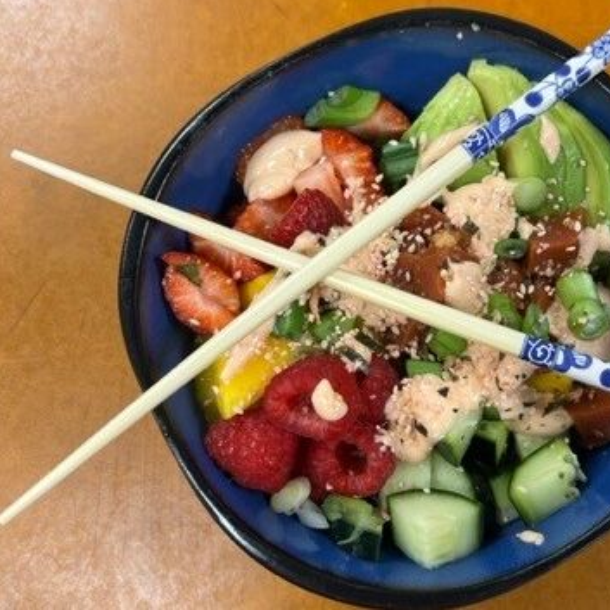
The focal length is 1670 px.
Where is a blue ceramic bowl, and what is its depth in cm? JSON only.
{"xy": [410, 82], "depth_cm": 49.6}
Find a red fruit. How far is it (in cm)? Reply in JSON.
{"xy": [299, 398], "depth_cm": 45.0}
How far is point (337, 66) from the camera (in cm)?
48.4
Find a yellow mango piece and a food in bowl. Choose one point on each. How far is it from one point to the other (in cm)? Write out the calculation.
Yellow mango piece: at (242, 381), depth: about 46.4 cm
Food in bowl: at (394, 372), depth: about 46.8 cm
Gap in the image plane: about 4.2 cm
Depth gap = 46.8 - 46.4 = 0.4 cm
Distance = sqrt(gap in the image plane^2 + depth gap^2) = sqrt(4.2^2 + 0.4^2) = 4.2 cm
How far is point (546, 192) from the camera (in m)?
0.477
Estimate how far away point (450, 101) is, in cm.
48.6
